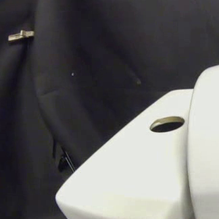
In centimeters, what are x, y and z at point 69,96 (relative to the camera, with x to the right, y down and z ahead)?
(-17.1, -6.4, 90.9)

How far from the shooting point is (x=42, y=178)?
0.94 m

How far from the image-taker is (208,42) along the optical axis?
601mm

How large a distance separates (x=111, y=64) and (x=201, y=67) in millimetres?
314

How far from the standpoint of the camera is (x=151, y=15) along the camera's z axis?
0.66 m

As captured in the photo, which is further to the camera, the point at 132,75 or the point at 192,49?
the point at 132,75

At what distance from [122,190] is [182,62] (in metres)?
0.58

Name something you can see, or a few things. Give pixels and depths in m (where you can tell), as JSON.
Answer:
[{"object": "raised toilet lid", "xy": [215, 162]}, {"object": "white toilet", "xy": [141, 182], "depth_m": 0.184}]

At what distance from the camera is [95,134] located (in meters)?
0.94

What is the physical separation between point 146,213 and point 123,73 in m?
0.67

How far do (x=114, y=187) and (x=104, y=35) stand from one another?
68.2 cm

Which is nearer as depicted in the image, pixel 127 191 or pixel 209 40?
pixel 127 191

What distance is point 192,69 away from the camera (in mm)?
654

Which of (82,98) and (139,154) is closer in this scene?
(139,154)

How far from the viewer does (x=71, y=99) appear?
0.91m

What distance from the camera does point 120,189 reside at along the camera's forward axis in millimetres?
185

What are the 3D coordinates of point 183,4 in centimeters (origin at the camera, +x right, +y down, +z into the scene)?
(17.7, -37.9, 59.9)

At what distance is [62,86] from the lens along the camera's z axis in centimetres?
89.5
